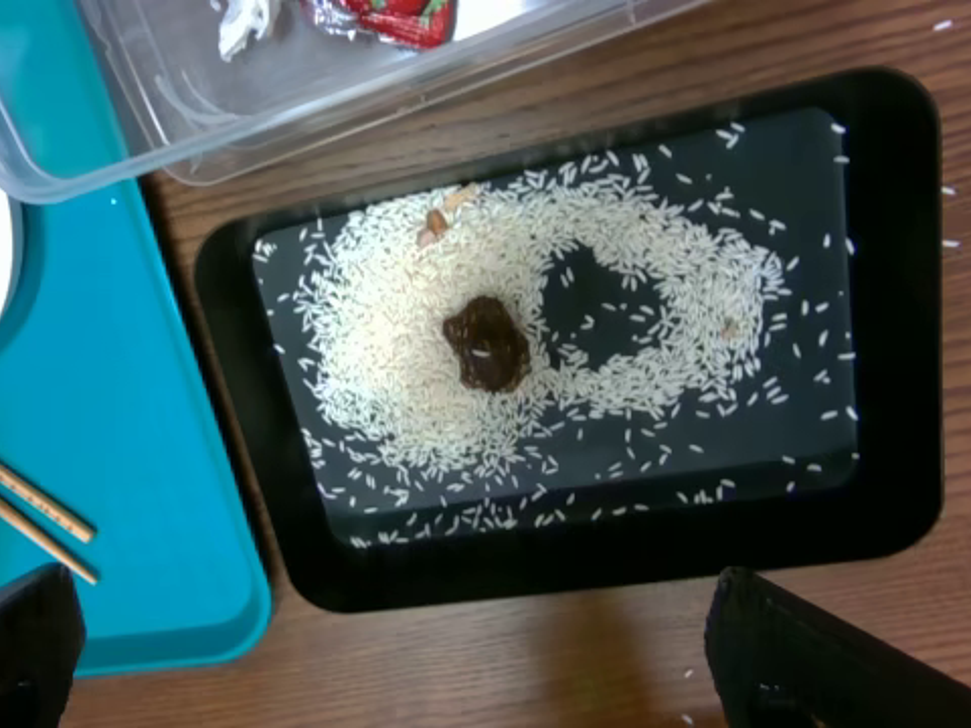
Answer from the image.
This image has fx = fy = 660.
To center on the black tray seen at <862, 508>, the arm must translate right.
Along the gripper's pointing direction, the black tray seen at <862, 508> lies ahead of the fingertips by 16.3 cm.
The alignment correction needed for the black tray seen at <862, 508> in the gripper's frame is 20.6 cm to the right and 10.6 cm down.
